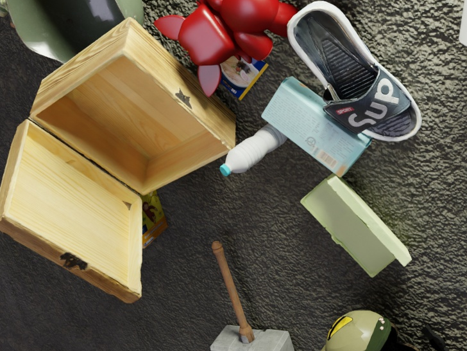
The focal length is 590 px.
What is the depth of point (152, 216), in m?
1.222
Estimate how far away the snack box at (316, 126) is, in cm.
97.5
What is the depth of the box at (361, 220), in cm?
99.8
